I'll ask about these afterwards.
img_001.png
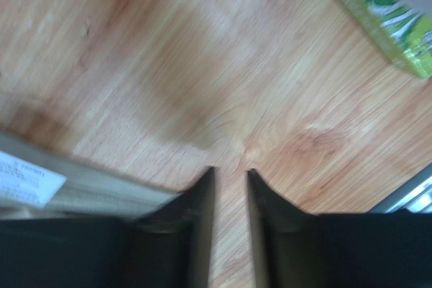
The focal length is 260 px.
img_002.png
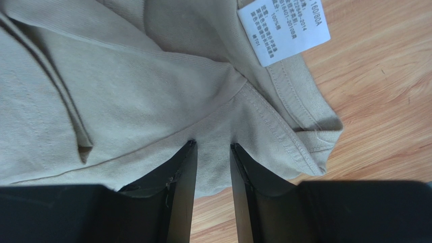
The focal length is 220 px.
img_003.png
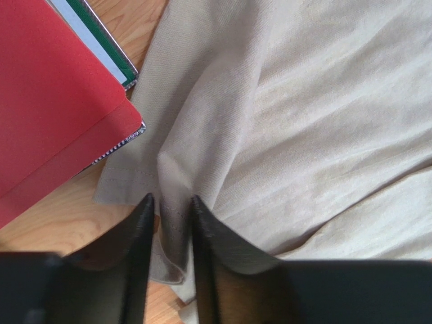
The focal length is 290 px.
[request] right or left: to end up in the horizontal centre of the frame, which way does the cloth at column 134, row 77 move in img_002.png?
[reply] right
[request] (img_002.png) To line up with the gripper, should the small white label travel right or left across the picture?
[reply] left
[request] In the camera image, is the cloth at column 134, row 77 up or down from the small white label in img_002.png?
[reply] down
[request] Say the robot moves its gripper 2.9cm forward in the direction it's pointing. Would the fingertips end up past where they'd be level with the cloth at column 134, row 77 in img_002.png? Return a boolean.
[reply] true
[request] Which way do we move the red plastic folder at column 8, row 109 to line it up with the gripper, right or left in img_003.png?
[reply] right
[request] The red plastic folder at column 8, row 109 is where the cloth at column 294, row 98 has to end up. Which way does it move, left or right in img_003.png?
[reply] left
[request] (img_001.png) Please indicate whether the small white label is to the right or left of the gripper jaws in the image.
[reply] left
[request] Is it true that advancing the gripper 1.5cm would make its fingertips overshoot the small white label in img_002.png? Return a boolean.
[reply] false
